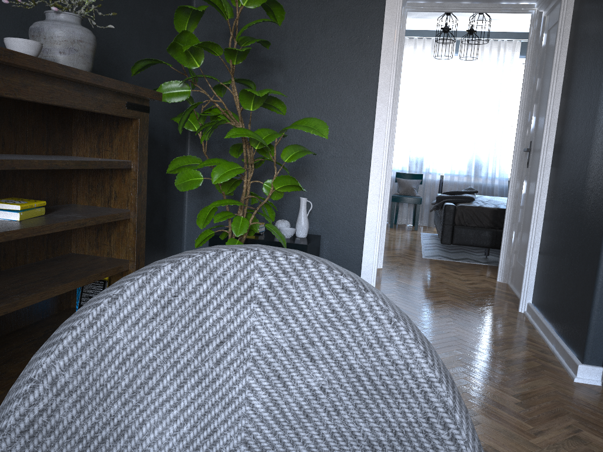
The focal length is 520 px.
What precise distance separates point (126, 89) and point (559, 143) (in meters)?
2.51

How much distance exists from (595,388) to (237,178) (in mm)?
2564

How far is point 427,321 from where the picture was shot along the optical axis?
10.3 ft

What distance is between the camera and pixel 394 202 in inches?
295

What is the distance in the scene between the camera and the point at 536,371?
8.09ft

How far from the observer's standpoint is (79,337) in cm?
52

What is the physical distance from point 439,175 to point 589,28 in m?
5.13

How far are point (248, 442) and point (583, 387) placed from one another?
7.25 feet

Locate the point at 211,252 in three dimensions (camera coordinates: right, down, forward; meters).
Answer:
(-0.10, 0.02, 0.60)

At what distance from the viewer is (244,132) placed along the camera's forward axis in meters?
2.50

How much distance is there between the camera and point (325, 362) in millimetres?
584

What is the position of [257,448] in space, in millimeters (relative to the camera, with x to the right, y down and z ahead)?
(-51, 244, 596)

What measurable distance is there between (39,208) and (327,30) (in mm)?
2309

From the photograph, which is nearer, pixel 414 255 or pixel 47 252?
pixel 47 252

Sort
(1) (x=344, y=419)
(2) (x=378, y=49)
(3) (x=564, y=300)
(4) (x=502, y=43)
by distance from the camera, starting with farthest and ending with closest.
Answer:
(4) (x=502, y=43), (2) (x=378, y=49), (3) (x=564, y=300), (1) (x=344, y=419)

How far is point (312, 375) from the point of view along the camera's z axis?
588 millimetres

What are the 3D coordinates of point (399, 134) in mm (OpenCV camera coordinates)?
(1484, -1512, 7901)

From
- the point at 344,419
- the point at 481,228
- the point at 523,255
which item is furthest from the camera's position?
the point at 481,228

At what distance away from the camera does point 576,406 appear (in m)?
2.12

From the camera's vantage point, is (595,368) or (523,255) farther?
(523,255)

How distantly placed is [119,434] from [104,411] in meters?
0.03

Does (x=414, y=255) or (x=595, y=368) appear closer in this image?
(x=595, y=368)

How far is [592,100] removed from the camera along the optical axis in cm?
264
